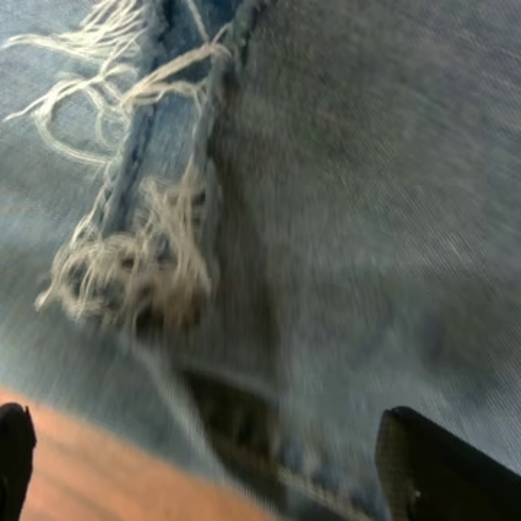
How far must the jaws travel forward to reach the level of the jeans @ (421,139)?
4.0 centimetres
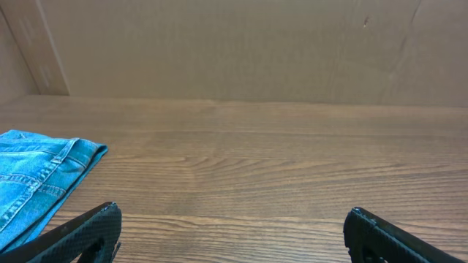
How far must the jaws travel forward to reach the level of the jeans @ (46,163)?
19.3 centimetres
